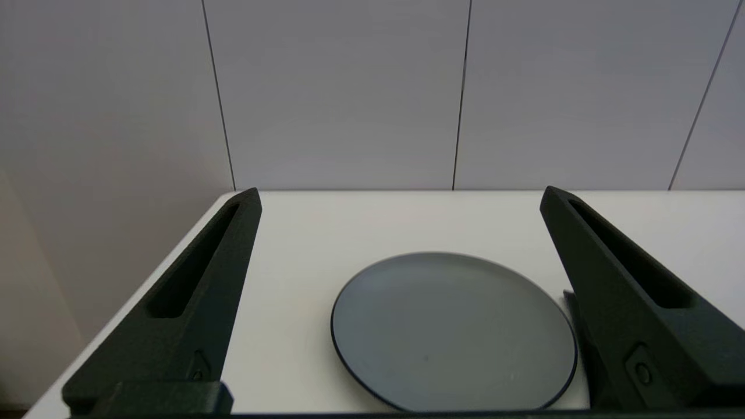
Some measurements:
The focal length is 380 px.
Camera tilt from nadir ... 64 degrees
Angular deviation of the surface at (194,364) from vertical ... 0 degrees
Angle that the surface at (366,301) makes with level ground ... 17 degrees
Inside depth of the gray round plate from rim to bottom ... 17 millimeters
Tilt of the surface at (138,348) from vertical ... 87 degrees
